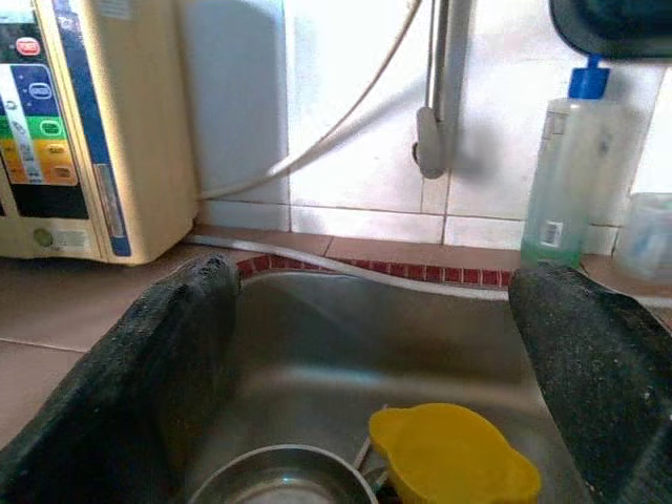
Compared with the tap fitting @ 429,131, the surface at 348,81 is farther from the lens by 63 mm.
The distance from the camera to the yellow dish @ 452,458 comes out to 350 mm.
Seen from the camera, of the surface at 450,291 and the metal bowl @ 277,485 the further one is the surface at 450,291.
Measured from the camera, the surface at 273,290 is 459 mm away.
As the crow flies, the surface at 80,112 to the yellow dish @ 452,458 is 416 mm.
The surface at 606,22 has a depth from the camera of 365 mm.
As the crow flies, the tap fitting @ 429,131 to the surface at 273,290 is 229 mm.
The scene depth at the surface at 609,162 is 394 mm.
